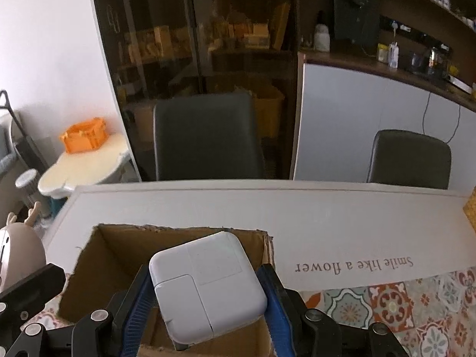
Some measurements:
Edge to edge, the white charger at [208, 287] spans 4.3 cm.
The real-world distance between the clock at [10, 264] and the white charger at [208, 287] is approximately 10.8 cm.
